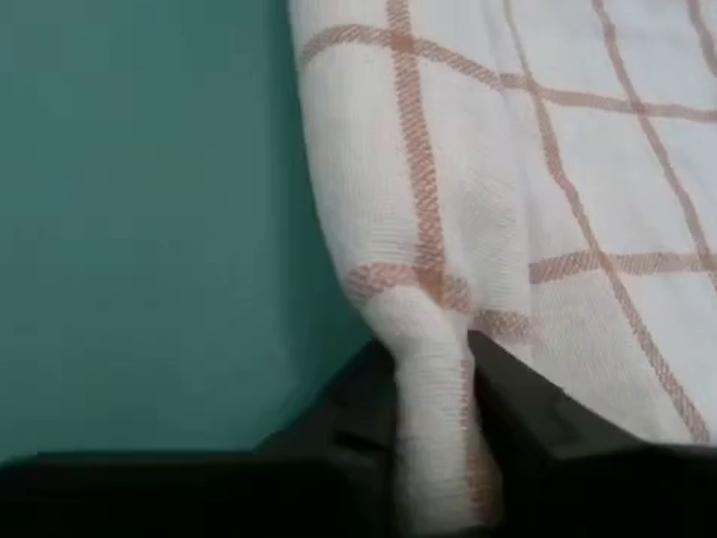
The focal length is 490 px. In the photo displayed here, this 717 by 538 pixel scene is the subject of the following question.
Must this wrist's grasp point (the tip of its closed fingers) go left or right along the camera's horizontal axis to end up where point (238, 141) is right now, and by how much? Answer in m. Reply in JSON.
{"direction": "left", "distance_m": 0.042}

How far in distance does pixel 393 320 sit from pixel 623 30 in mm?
143

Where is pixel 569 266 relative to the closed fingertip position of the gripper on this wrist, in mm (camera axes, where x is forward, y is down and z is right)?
(9, -19, 37)

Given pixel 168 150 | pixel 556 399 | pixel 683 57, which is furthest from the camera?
pixel 683 57

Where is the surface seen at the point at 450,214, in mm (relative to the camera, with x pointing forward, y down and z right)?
(95, -11, 18)

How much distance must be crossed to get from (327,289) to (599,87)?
11.0 cm

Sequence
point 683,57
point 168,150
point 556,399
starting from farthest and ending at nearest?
point 683,57
point 168,150
point 556,399

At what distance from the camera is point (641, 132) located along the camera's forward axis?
148mm

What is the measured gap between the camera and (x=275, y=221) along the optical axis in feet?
0.346

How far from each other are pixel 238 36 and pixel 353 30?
0.033 metres

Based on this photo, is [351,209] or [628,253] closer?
[351,209]

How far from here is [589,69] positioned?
14.6 centimetres

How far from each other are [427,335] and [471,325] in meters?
0.019

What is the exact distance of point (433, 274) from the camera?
0.294ft

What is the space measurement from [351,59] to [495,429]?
0.073m

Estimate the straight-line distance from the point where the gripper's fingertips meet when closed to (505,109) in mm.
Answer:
61

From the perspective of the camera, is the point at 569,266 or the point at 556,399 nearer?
the point at 556,399

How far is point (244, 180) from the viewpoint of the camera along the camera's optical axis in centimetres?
10.5

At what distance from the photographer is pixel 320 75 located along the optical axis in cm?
9.6

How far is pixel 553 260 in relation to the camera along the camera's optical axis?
11.7cm

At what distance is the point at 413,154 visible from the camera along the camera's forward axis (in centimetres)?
9.5

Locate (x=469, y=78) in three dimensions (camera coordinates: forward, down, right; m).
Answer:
(0.110, -0.044, 0.026)

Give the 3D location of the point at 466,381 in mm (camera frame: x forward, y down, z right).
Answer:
(81, 19, 19)

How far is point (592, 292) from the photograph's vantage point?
0.117 metres

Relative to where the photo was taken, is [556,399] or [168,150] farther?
[168,150]

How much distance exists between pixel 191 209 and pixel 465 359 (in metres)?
0.062

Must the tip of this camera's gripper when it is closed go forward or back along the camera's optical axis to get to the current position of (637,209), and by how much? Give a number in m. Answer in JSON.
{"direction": "forward", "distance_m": 0.028}
